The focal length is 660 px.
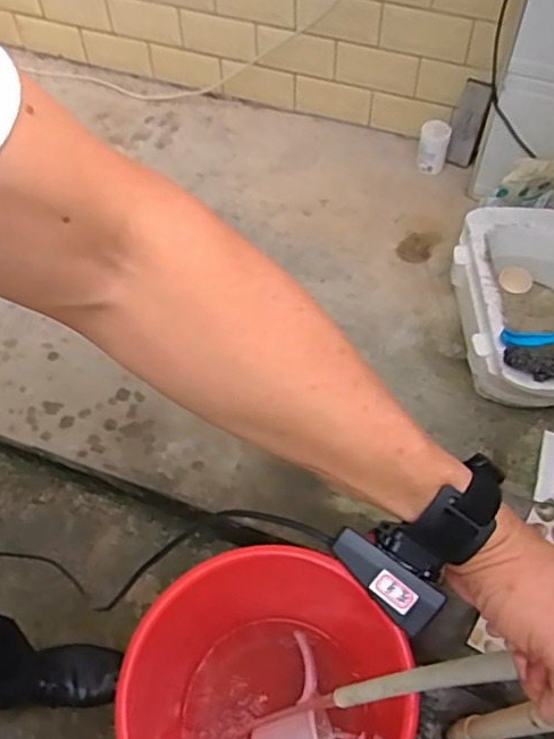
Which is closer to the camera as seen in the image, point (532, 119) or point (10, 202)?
point (10, 202)

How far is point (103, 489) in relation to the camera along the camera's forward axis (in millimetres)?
1318

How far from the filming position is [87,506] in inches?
51.17

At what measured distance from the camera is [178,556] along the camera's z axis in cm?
122.8

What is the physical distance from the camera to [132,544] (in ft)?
4.137

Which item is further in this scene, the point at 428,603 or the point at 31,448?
the point at 31,448

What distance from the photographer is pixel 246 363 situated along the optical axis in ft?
1.011

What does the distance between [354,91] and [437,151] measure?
28.5 cm

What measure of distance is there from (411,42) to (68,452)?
1.207 metres

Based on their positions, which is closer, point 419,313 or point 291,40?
point 419,313

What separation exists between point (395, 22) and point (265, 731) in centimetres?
150.6

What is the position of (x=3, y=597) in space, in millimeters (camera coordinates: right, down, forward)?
(-497, 417, 1188)

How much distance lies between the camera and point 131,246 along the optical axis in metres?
0.292

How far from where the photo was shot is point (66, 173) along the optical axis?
10.31 inches

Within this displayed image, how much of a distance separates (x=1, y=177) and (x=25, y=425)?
1.133m

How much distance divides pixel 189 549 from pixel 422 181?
1.108m

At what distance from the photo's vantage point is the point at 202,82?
1847mm

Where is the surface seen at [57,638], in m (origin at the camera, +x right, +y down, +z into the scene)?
(-0.392, 0.481, 1.153)

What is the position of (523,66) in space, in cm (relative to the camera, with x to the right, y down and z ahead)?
(51.1, -62.3, 139.2)

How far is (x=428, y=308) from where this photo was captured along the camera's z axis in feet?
4.656

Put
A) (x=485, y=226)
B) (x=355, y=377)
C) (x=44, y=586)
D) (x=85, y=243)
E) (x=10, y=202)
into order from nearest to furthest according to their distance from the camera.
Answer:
(x=10, y=202) → (x=85, y=243) → (x=355, y=377) → (x=44, y=586) → (x=485, y=226)

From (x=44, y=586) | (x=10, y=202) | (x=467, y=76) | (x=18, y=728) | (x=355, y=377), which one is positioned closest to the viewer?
(x=10, y=202)

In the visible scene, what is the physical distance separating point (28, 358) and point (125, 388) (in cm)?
22.2
